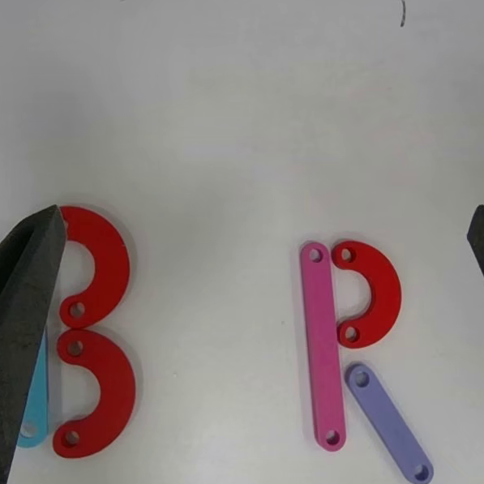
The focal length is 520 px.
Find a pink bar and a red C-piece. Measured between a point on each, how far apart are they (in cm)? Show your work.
Pink bar: at (317, 272), depth ≈ 33.4 cm
Red C-piece: at (360, 259), depth ≈ 34.3 cm
Difference across the image ≈ 3.1 cm
Depth difference = 34.3 - 33.4 = 0.9 cm
Total distance = √(difference across the image² + depth difference²) = √(3.1² + 0.9²) = 3.2 cm
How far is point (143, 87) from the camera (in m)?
0.336
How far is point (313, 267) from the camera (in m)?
0.335
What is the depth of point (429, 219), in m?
0.359
